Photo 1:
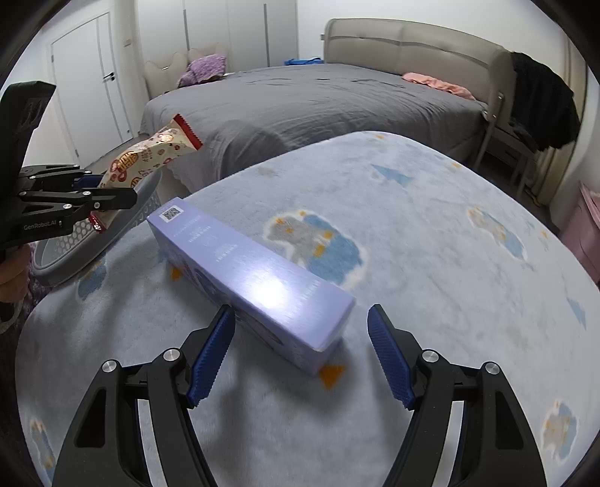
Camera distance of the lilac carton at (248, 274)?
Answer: 11.1 cm
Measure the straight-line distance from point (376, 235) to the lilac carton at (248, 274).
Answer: 11.9 cm
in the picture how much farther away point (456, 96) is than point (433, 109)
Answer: 48.3 cm
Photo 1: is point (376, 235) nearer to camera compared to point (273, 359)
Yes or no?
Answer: no
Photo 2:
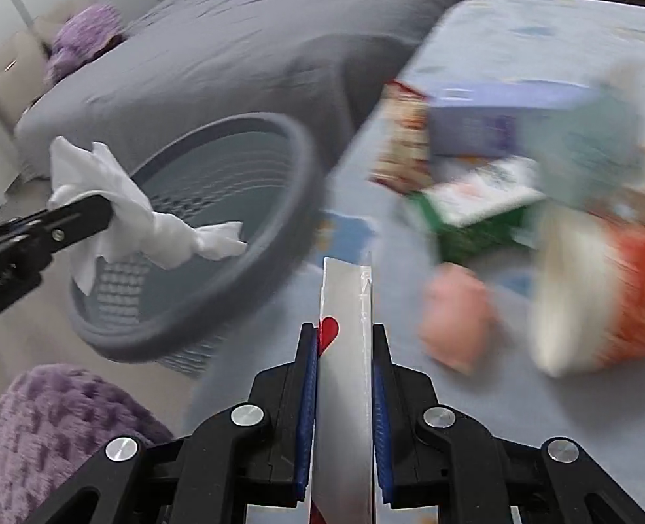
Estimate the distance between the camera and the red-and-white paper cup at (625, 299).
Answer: 11.8 cm
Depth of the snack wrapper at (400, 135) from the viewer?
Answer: 26.3 cm
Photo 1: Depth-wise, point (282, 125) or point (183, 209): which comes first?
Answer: point (183, 209)
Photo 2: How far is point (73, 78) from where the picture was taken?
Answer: 121.4 cm
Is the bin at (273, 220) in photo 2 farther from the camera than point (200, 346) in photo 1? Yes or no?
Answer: yes
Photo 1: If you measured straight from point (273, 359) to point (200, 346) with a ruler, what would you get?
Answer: 5.5 cm
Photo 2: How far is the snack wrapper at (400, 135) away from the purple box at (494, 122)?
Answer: 6.7 cm
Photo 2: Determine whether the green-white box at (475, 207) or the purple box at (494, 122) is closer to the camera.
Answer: the green-white box
